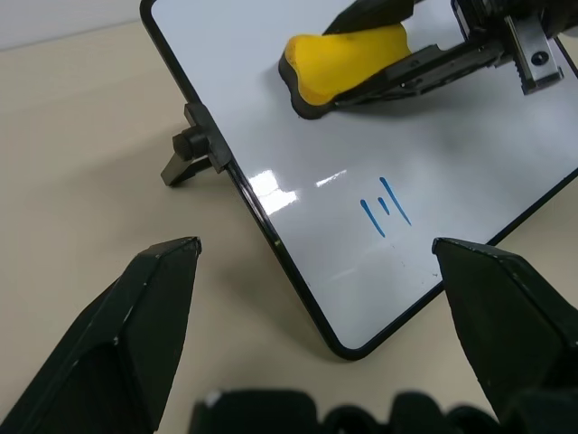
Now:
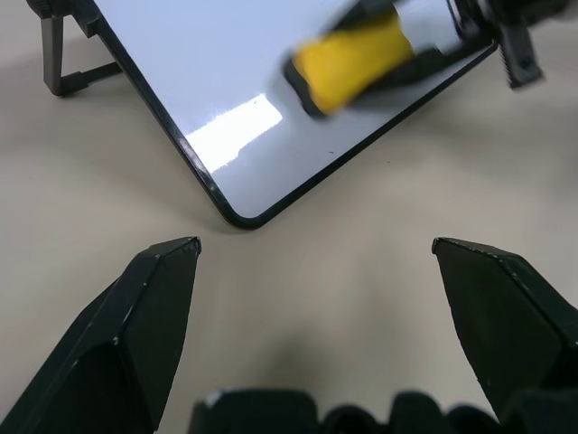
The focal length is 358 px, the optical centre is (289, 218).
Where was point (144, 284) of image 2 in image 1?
on the gripper
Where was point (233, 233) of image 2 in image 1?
[336, 362]
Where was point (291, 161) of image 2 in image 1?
[395, 286]
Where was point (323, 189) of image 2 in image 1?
[425, 313]
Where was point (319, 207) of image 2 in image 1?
[421, 335]
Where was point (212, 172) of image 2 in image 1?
[321, 300]
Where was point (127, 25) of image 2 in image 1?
[252, 155]
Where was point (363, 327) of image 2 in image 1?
out of view
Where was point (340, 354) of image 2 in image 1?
out of view
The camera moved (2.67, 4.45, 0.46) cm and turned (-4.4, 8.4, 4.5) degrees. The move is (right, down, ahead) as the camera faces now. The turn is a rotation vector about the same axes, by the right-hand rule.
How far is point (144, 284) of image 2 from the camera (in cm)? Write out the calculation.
In image 1: it moves with the camera, so can't triangulate
Estimated depth ≈ 6.8 cm
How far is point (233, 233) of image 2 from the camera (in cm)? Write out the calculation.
In image 1: (336, 362)
Lens distortion: small
Without the rotation = (336, 362) rotated by (4.4, -8.4, -4.5) degrees = (292, 328)
Shift in y = 328 - 233 = 95 px
Pixels from centre = 328 - 218 = 110 px
Depth = (focal length · move down - pixels from centre · move ahead) / shift = (358 · 4.45 - 110 · 0.46) / 95 = (1593.1 - 50.6) / 95 = 1542.5 / 95 = 16.2 cm
